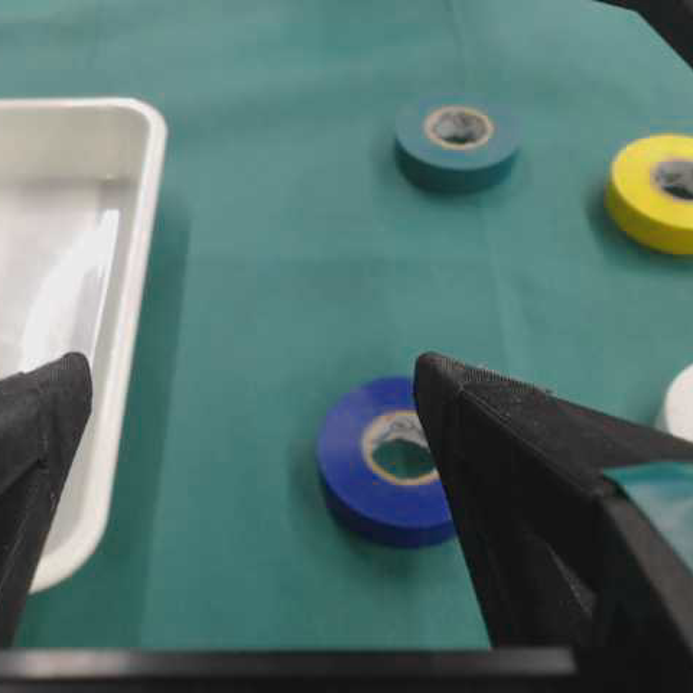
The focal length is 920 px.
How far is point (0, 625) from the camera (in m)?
0.126
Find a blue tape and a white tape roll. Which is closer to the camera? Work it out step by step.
Blue tape: pixel (438, 166), depth ≈ 50.5 cm
White tape roll: pixel (687, 417), depth ≈ 39.3 cm
Compare the depths: 39.3 < 50.5
Closer to the camera: white tape roll
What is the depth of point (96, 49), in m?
0.622
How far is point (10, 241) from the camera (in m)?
0.505
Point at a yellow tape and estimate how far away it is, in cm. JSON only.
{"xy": [663, 194], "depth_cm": 48.0}
